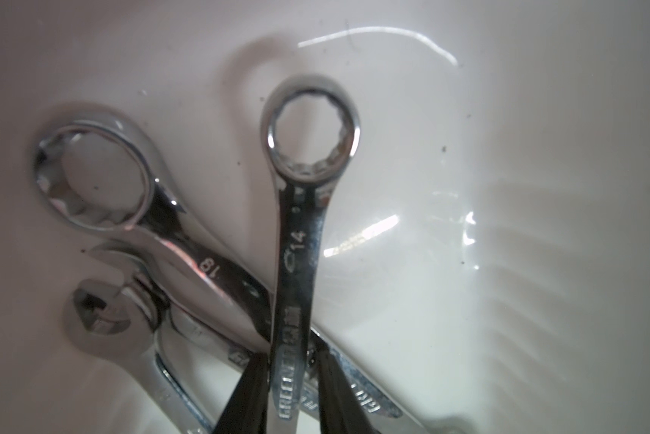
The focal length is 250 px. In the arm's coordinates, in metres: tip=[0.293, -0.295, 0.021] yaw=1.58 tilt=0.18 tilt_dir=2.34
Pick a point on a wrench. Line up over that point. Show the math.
Wrench: at (107, 328)
Spot straight below the gripper: (291, 368)
Offset right in the picture ≈ -0.062 m
Offset up in the picture ≈ 0.020 m
Picture right, in the arm's axes = (cos(yaw), sin(yaw)) = (cos(1.58), sin(1.58)) = (-0.009, 1.000)
Picture up, in the arm's axes = (-sin(yaw), cos(yaw)) = (-1.000, -0.009)
Move = offset right · picture right + offset up · picture up = -0.062 · (-0.009, 1.000) + 0.020 · (-1.000, -0.009) = (-0.019, -0.062) m
Goal = tip + move = (0.293, -0.295) + (-0.019, -0.062) = (0.274, -0.357) m
Distance to move = √((-0.019)² + (-0.062)²) = 0.065 m
Lined up to begin with (within 0.02 m)? 0.065 ≥ 0.02, so no
